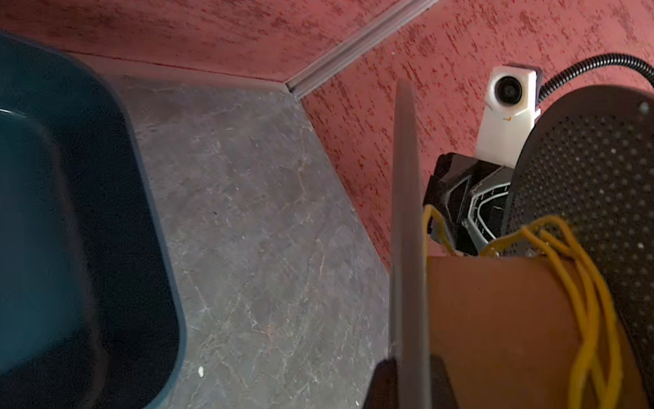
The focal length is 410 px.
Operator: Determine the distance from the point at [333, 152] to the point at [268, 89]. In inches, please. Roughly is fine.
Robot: 8 inches
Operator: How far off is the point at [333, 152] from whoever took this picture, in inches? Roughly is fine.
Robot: 34 inches
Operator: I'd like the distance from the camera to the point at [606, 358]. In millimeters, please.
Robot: 98 millimeters
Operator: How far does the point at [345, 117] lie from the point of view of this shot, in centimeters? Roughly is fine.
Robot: 85 centimeters
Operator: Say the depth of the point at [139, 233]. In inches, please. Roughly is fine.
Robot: 13 inches
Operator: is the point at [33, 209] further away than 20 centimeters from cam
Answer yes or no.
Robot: yes
